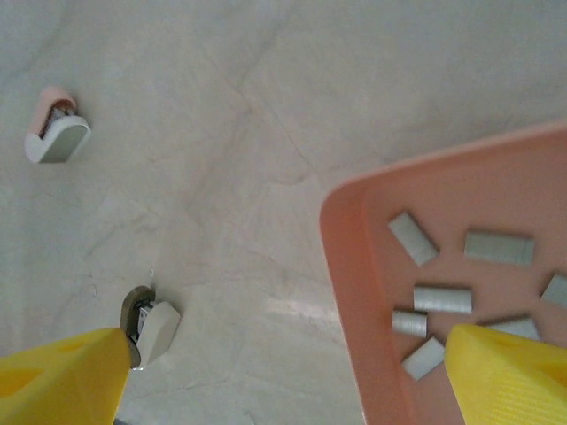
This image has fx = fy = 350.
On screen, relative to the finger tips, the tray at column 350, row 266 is higher.
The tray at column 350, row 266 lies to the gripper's right.
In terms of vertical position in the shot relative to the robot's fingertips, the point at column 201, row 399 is further down.
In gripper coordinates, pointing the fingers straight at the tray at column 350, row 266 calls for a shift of 3 centimetres to the right and 3 centimetres down.
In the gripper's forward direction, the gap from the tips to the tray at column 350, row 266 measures 8 centimetres.
